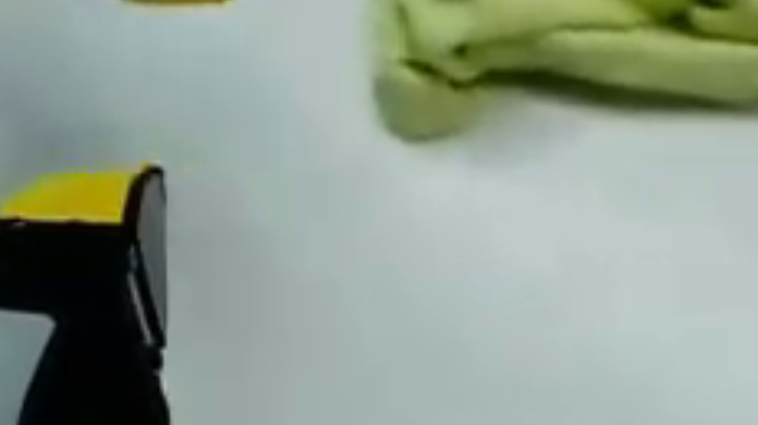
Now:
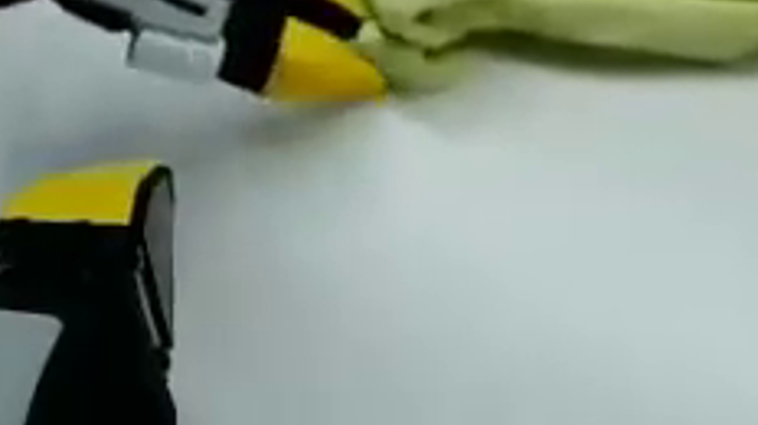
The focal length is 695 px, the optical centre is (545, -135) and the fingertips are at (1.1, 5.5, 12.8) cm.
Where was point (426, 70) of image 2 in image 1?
[456, 101]
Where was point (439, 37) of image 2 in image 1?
[471, 71]
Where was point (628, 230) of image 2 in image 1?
[630, 256]
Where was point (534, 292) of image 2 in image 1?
[537, 307]
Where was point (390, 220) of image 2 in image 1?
[414, 244]
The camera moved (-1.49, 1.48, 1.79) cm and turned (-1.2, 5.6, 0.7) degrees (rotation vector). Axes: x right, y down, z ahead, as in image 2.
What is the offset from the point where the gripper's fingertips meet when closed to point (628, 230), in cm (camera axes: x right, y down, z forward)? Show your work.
Match in image 1: (630, 256)
Lens distortion: significant, but it mostly cancels in the depth
Corrected for the turn = (630, 256) rotated by (1.2, -5.6, -0.7) degrees = (566, 234)
Shift in x = 566 − 628 = -62 px
Pixels from centre = 566 − 545 = 21 px
Depth = (focal length × move right − pixels from centre × move ahead) / shift = (695 × (-1.49) − 21 × 1.79) / (-62) = (-1035.55 − 37.59) / (-62) = -1073.14 / (-62) = 17.3 cm
Right of the camera ≈ 2.3 cm
Down from the camera ≈ 10.1 cm
From the fingertips = (right, down, depth) − fingertips = (2.3, 10.1, 17.3) − (1.1, 5.5, 12.8) = (1.2, 4.6, 4.5) cm
Between the fingers? no
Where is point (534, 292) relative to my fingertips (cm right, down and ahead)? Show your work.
Match in image 1: (537, 307)
Lens distortion: significant, but it mostly cancels in the depth
Corrected for the turn = (537, 307) rotated by (1.2, -5.6, -0.7) degrees = (475, 290)
Shift in x = 475 − 534 = -59 px
Pixels from centre = 475 − 545 = -70 px
Depth = (focal length × move right − pixels from centre × move ahead) / shift = (695 × (-1.49) − (-70) × 1.79) / (-59) = (-1035.55 − (-125.3)) / (-59) = -910.25 / (-59) = 15.4 cm
Right of the camera ≈ -0.3 cm
Down from the camera ≈ 10.9 cm
From the fingertips = (right, down, depth) − fingertips = (-0.3, 10.9, 15.4) − (1.1, 5.5, 12.8) = (-1.4, 5.4, 2.6) cm
Between the fingers? no
